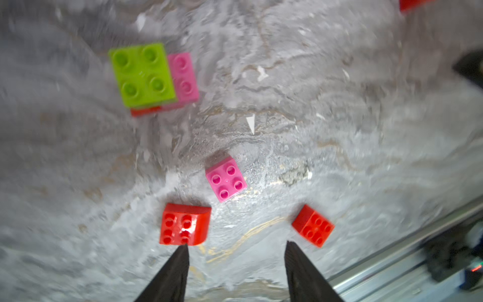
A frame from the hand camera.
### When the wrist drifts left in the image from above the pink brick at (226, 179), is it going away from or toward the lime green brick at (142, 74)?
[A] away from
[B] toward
[B] toward

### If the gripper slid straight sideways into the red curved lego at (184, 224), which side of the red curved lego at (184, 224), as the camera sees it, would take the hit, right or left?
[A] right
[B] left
[A] right

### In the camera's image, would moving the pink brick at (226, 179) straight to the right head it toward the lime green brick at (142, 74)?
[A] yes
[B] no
[B] no

